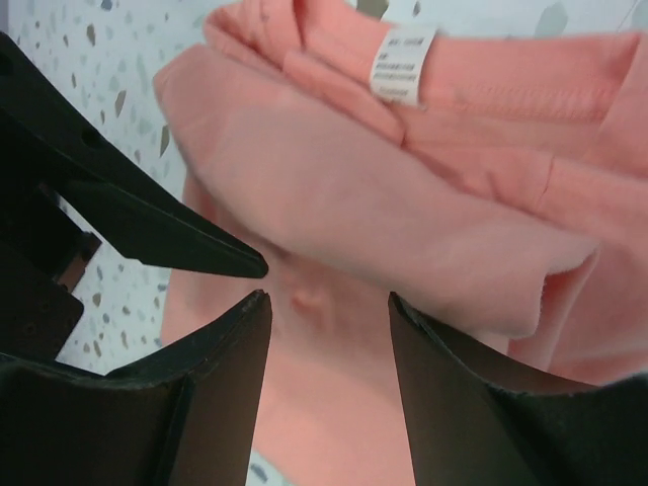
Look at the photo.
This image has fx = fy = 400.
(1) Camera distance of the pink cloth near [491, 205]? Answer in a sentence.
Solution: From where the picture was taken, the pink cloth near [491, 205] is about 142 mm away.
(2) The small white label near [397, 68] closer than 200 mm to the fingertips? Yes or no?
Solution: Yes.
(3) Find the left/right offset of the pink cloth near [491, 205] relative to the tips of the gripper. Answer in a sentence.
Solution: The side offset from the fingertips to the pink cloth near [491, 205] works out to 59 mm to the right.
